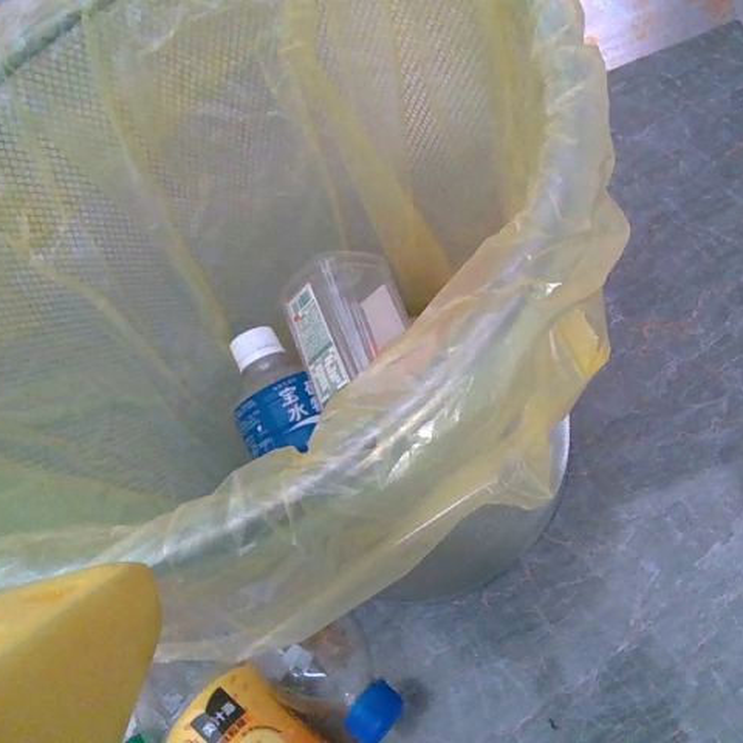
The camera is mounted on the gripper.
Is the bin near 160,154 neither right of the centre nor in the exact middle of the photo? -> yes
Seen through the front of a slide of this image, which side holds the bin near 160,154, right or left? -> left
